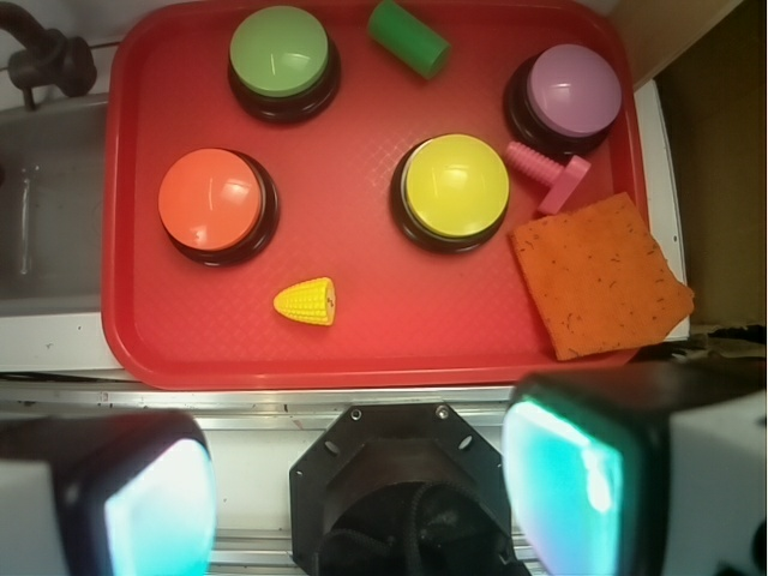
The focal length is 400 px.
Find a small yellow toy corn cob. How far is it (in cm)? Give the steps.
Pixel: (305, 300)
Opposite edges: (273, 301), (335, 301)
Size in pixels = 335 - 273 = 62 px
Real size ~ 4.6 cm
Depth = focal length * real size / size in pixels = 400 * 4.6 / 62 = 29.7 cm
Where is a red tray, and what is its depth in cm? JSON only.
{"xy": [132, 240], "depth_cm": 30.1}
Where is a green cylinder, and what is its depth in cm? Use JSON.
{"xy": [408, 36], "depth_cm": 29.9}
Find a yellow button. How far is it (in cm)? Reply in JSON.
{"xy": [454, 187], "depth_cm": 28.0}
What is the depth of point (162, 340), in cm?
29.7
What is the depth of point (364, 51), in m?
0.32
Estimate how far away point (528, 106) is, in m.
0.30
